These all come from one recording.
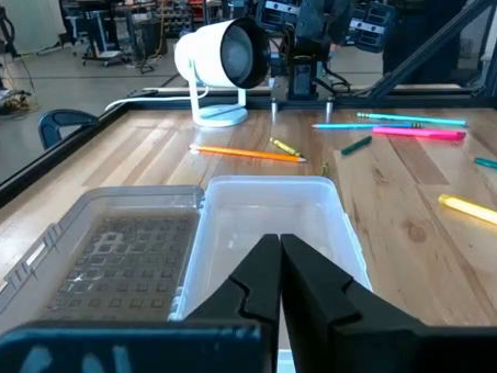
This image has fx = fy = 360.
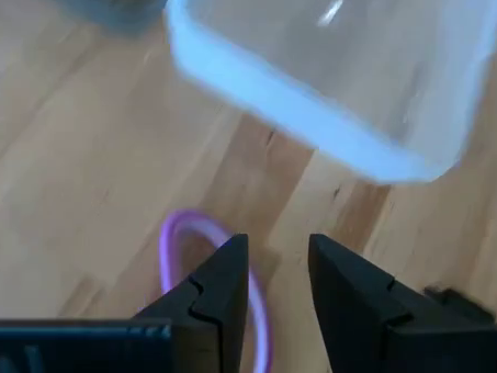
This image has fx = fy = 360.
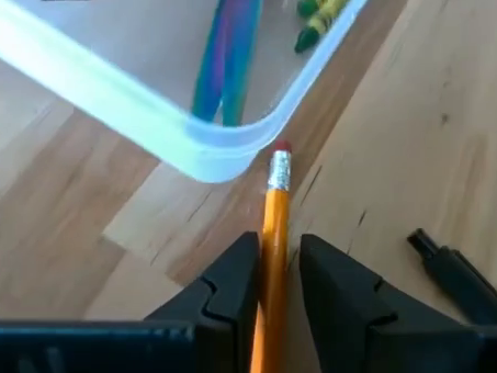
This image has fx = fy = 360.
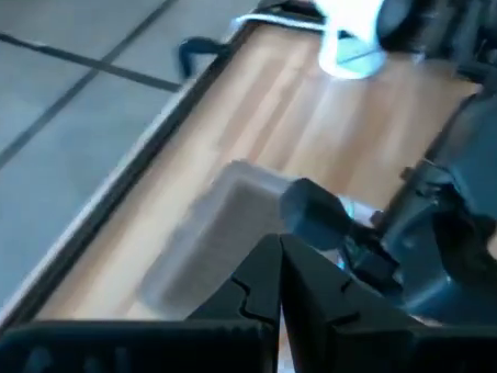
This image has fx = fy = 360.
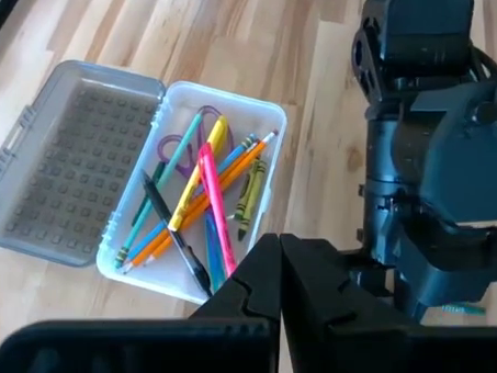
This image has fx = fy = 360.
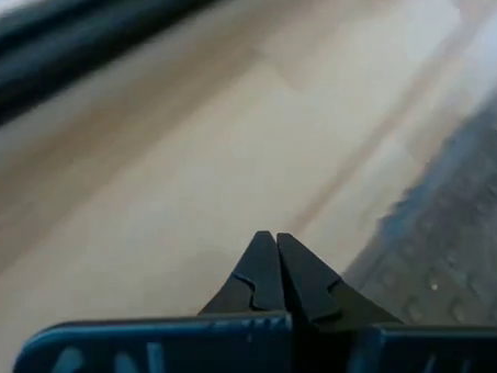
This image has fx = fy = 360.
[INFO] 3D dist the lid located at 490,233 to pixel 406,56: 0.102 metres.
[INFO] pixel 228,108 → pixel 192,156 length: 0.026 metres.
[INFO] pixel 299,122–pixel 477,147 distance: 0.108 metres.
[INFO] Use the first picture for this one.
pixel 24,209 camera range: 0.431 metres.
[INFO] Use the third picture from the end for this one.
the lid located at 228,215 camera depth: 0.469 metres.
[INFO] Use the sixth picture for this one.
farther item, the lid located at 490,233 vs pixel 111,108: The lid located at 490,233.
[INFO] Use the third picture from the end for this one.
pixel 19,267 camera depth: 1.381 metres.
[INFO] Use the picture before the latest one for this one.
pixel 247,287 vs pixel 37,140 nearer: Pixel 247,287.
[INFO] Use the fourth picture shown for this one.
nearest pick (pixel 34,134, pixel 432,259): Pixel 432,259.
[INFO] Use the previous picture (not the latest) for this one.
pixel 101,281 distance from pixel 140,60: 0.274 metres.
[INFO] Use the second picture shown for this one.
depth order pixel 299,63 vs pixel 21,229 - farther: Pixel 299,63.
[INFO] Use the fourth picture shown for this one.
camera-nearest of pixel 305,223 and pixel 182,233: Pixel 305,223.
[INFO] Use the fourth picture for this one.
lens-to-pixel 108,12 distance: 2.475 metres.
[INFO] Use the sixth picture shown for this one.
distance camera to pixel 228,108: 0.144 metres.
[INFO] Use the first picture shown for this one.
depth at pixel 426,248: 0.330 metres.
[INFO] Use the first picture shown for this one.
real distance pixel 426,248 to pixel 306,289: 0.302 metres.
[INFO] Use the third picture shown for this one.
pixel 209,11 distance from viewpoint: 0.119 metres.
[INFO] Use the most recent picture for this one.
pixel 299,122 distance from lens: 0.155 metres.
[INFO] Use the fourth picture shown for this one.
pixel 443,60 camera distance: 0.615 metres.
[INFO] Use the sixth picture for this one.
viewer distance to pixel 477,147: 0.190 metres.
